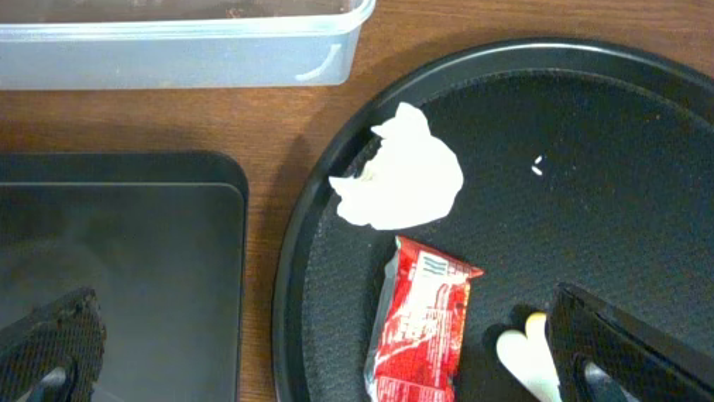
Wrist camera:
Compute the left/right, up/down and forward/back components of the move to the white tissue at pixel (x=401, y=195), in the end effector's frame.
Move 41 mm to the right, 65 mm down and 152 mm forward.
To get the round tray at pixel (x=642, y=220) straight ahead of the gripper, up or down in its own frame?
For pointing at the round tray at pixel (x=642, y=220), the required vertical shift in the gripper frame is down.
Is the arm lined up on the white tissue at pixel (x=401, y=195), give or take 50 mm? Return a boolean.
False
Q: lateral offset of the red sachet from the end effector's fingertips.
53 mm to the right, approximately.
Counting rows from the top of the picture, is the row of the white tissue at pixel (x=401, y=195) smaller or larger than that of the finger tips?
The row number is smaller for the white tissue at pixel (x=401, y=195).
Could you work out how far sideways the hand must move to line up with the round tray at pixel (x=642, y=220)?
About 203 mm to the right.
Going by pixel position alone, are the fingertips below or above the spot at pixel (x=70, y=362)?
The fingertips appear above the spot at pixel (x=70, y=362) in the picture.
